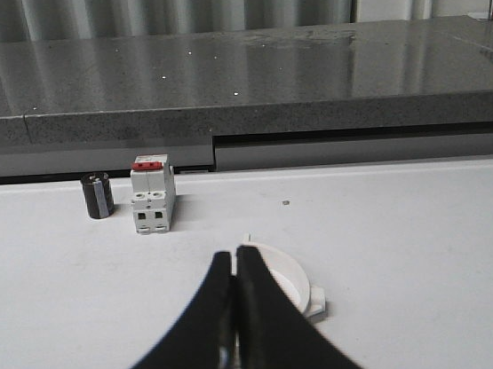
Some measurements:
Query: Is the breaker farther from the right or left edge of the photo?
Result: right
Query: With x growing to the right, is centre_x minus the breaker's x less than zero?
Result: no
